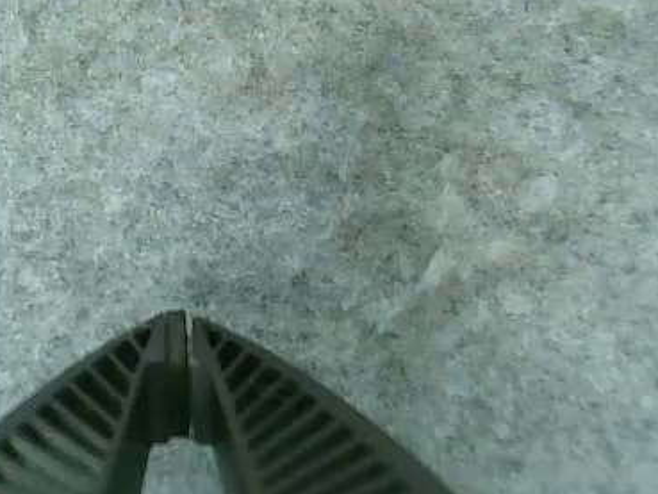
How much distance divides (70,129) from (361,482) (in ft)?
0.336

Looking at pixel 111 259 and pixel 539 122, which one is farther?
pixel 539 122

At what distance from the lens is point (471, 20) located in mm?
186

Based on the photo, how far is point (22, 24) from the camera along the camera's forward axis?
0.167 metres

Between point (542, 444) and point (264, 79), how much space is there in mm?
93

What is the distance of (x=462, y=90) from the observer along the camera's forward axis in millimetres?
181

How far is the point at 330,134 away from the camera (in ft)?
0.567

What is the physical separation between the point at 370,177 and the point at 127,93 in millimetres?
55

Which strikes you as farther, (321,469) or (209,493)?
(209,493)

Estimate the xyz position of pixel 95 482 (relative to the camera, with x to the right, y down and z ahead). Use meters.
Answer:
(-0.027, 0.027, 0.092)

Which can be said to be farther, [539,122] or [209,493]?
[539,122]

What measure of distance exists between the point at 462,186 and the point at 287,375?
75 millimetres

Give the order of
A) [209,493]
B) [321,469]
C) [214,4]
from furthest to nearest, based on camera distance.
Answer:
[214,4], [209,493], [321,469]

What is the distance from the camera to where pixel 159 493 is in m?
0.149

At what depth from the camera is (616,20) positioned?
0.632ft

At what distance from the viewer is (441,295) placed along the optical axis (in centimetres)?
16.8

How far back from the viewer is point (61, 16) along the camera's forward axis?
0.554ft

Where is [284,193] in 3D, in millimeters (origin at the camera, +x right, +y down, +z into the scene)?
(-9, -11, 168)

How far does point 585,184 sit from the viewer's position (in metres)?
0.180

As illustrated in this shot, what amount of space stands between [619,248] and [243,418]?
10.3 centimetres

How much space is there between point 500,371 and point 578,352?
0.66 inches

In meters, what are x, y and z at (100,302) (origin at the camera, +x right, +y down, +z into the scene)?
(-0.045, 0.011, 0.155)

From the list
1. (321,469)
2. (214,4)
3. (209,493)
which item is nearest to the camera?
(321,469)
